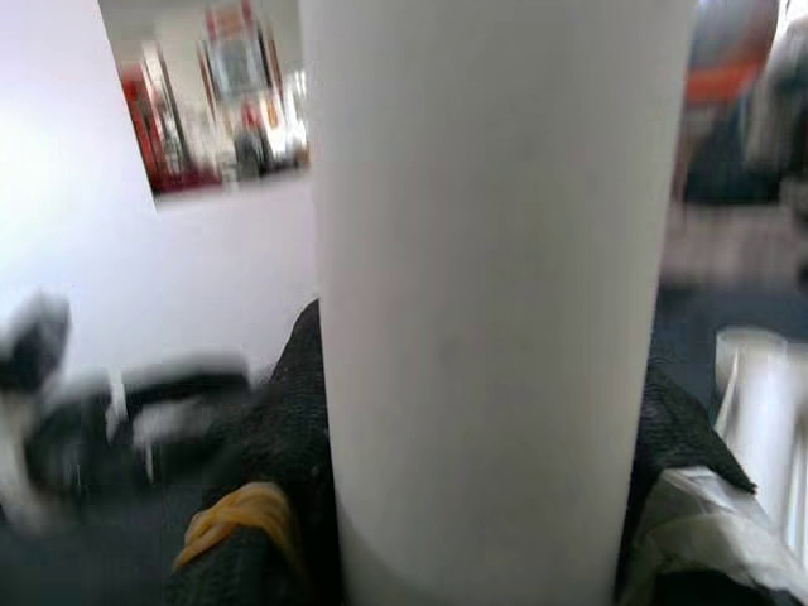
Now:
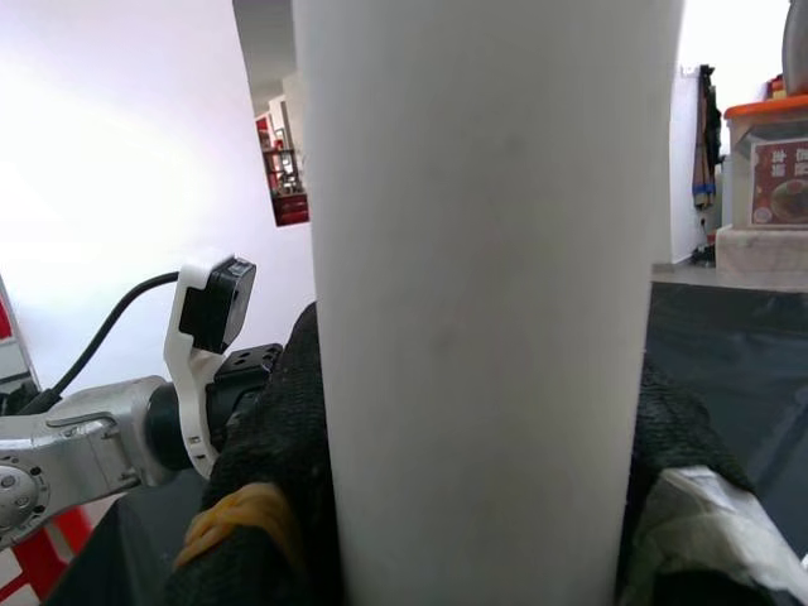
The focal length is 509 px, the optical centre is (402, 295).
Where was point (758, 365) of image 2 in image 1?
hidden
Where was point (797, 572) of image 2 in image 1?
on the gripper
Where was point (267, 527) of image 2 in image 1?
on the gripper
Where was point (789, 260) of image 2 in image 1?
hidden
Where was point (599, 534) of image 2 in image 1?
on the gripper
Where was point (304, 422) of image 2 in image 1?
on the gripper
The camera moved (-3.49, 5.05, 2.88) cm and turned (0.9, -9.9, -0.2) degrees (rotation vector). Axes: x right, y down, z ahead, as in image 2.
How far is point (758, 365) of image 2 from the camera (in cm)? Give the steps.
Same point in image 1: hidden, so can't triangulate
Estimated depth ≈ 55.2 cm
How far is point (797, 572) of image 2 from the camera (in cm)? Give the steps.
Same point in image 1: it moves with the camera, so can't triangulate
Estimated depth ≈ 6.0 cm
